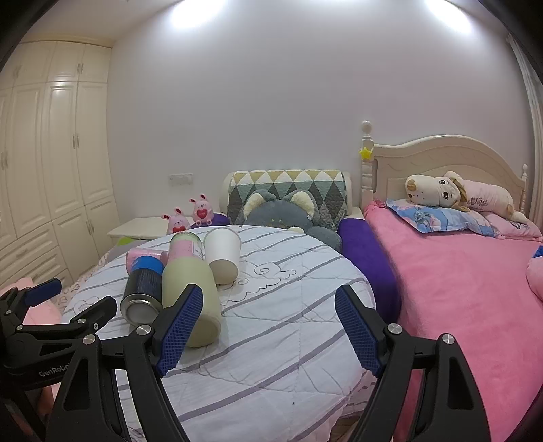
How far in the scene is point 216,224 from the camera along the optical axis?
1.055 metres

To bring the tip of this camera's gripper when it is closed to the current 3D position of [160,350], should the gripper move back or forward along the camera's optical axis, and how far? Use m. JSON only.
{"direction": "back", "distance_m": 0.065}

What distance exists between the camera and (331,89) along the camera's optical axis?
0.971 meters

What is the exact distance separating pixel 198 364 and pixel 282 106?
1.280 meters

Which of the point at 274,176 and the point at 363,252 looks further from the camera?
the point at 274,176

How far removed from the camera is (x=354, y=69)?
2.880ft

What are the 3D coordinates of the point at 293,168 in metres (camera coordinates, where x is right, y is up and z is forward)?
(0.155, 0.395, 1.229)

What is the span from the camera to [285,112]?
3.601ft

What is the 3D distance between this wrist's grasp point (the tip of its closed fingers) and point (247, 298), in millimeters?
176

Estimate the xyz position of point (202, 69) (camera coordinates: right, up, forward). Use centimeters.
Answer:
(-45.1, 112.5, 106.6)

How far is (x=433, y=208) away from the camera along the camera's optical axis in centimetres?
81.2

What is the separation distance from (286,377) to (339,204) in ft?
3.194

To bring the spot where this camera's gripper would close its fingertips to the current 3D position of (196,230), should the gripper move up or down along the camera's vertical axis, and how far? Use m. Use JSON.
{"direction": "up", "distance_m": 0.043}

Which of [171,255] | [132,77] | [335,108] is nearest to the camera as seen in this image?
[171,255]

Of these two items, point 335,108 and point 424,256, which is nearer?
point 424,256

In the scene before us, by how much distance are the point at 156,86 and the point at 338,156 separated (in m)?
1.462

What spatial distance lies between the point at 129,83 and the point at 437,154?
7.981 feet

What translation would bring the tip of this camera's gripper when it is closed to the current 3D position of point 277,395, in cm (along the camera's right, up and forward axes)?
(0.8, -11.1, 2.0)

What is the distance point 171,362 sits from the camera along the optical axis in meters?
0.070

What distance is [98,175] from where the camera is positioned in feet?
4.828

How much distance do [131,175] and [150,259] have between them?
5.637ft

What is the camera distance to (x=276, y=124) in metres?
1.142

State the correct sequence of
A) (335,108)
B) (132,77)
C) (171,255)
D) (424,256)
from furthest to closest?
(132,77), (335,108), (424,256), (171,255)

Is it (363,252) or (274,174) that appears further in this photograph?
(274,174)

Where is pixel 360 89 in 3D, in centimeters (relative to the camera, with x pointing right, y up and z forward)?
(54.6, 83.8, 92.5)

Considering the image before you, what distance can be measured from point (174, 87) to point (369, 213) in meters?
1.569

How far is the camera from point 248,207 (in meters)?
1.072
